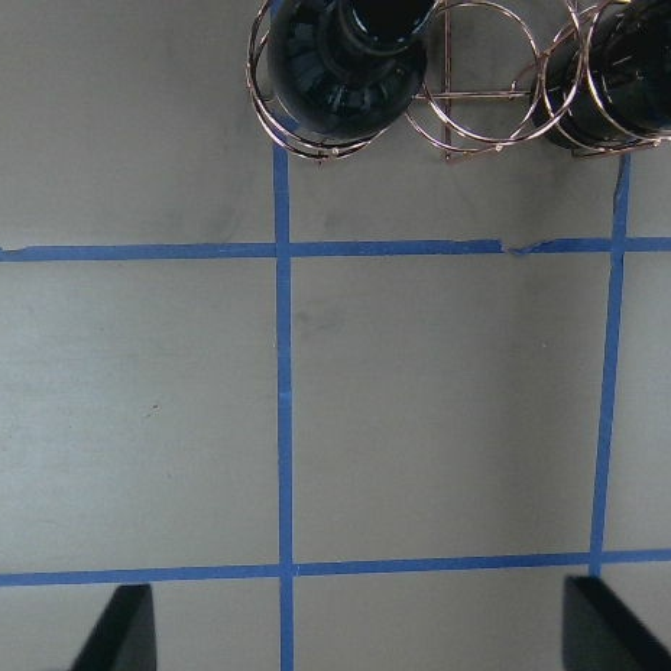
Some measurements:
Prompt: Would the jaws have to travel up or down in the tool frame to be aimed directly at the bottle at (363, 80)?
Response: Up

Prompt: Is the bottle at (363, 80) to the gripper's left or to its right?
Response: Right

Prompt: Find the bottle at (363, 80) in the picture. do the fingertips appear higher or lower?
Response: Lower

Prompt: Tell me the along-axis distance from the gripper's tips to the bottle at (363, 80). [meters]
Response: About 0.126 meters

